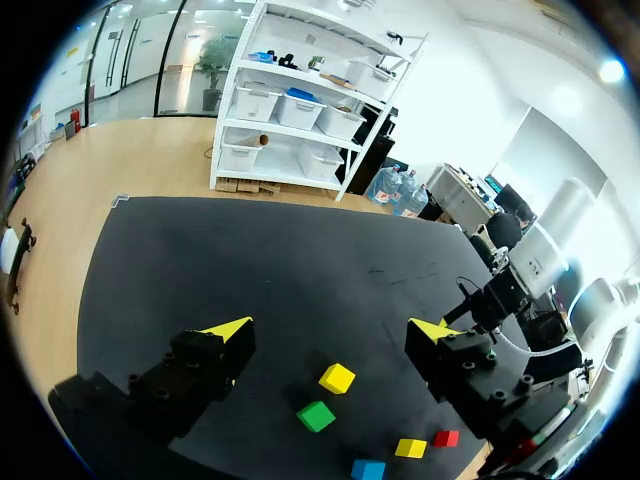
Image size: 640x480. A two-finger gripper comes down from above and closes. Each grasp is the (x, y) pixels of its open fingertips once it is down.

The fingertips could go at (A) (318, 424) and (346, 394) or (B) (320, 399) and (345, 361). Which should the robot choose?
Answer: B

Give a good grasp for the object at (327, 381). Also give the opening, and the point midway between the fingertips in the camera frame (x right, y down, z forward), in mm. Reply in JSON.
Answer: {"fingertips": [[317, 368], [349, 389]], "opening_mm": 53, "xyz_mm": [5, 178, 235]}

